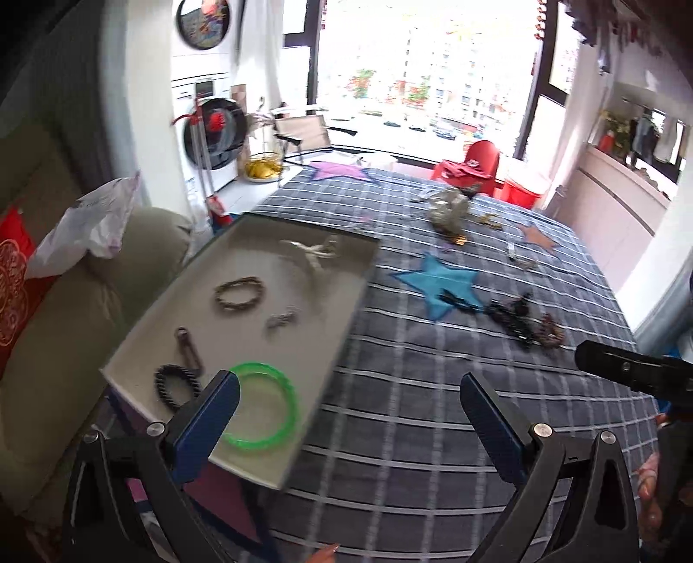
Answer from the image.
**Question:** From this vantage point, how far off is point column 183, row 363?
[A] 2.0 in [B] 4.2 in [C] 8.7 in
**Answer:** [C] 8.7 in

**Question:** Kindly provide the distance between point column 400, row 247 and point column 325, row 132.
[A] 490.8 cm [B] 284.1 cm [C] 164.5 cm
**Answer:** [C] 164.5 cm

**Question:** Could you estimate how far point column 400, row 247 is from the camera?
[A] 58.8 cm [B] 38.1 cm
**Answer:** [B] 38.1 cm

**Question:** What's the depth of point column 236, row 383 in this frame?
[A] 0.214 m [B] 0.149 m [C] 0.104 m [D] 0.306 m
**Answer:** [C] 0.104 m

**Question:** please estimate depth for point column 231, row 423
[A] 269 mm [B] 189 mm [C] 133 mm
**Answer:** [B] 189 mm

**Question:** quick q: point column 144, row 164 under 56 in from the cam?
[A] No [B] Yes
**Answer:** [B] Yes

